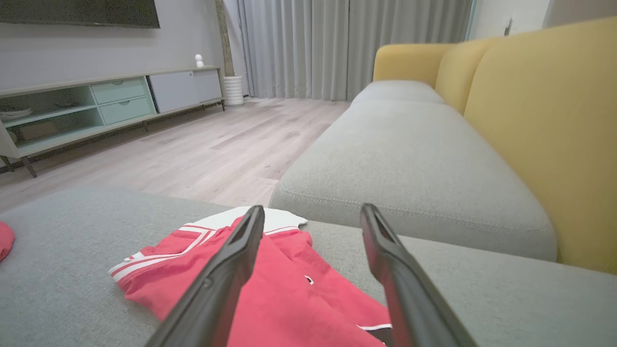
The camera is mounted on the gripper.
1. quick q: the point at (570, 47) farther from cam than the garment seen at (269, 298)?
yes
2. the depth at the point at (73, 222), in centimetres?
The camera is 35.3 cm from the point at (73, 222).
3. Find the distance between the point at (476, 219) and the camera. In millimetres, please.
418 mm.
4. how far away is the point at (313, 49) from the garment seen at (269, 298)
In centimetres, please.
Roughly 359.1 cm in a straight line.
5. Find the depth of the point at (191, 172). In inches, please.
About 54.6 in from the camera.
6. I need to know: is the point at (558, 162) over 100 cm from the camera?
no
